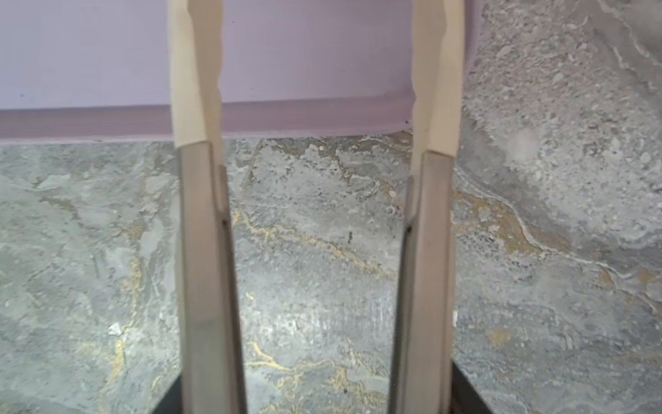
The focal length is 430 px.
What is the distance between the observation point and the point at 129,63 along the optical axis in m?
0.157

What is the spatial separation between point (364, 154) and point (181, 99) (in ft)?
0.332

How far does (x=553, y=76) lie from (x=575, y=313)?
0.297ft

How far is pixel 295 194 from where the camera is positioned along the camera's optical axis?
172 millimetres

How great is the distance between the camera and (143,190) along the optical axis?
0.568 feet

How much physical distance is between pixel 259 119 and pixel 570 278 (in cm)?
13.7

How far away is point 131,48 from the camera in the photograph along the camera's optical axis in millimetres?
155

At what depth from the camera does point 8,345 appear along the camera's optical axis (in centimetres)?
19.4

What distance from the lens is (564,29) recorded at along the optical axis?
0.501ft

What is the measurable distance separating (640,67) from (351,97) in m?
0.108

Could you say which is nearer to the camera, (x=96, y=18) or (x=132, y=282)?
(x=96, y=18)

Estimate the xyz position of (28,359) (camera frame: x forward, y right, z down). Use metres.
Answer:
(0.196, -0.131, 0.060)

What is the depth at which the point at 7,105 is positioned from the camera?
16.2cm

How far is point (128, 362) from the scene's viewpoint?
19.5cm

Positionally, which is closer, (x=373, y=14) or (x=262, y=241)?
(x=373, y=14)

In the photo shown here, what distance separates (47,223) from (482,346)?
18.6 cm

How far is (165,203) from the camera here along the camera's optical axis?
0.174m

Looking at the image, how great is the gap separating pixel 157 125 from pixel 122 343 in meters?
0.092

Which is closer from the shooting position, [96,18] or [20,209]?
[96,18]

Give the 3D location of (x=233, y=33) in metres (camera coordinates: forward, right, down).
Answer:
(0.153, -0.037, -0.061)

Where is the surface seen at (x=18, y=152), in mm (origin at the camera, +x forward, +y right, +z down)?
(170, -126, -21)
